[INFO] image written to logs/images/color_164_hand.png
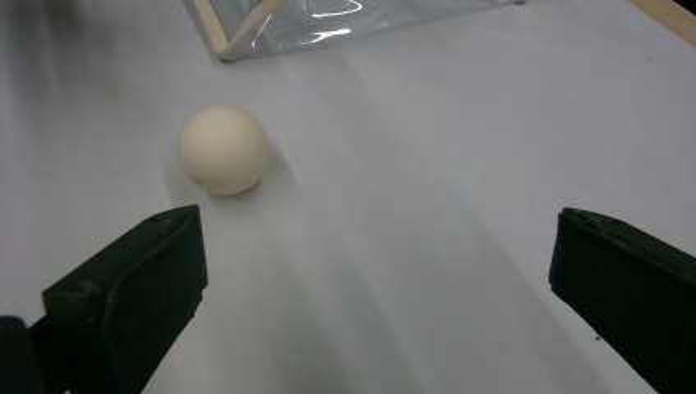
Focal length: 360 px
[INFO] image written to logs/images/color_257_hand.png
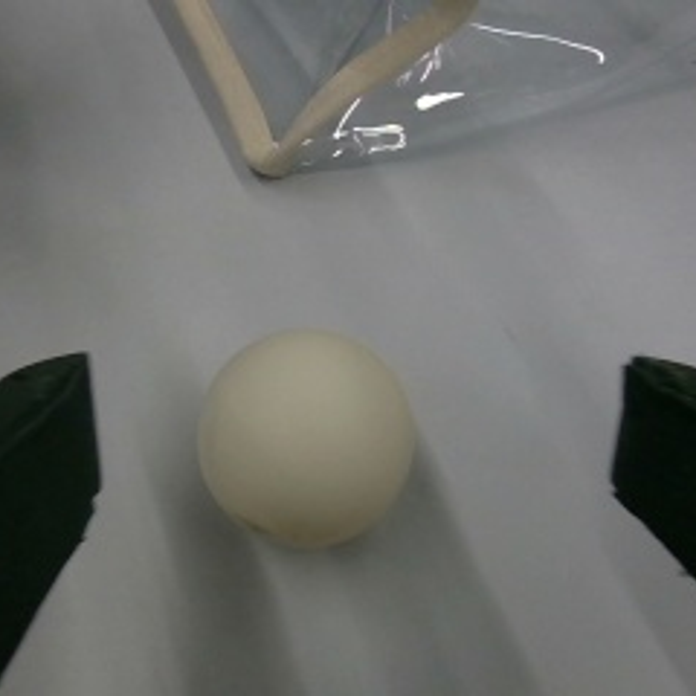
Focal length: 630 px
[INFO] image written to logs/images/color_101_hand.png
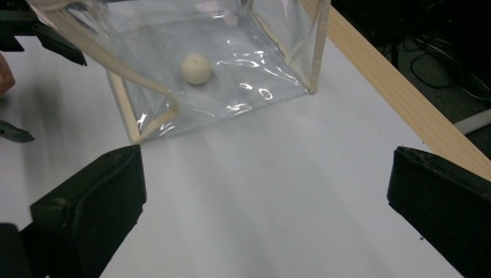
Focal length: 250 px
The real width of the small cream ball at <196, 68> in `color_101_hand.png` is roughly 4 cm.
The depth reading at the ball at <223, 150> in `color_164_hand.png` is 14 cm.
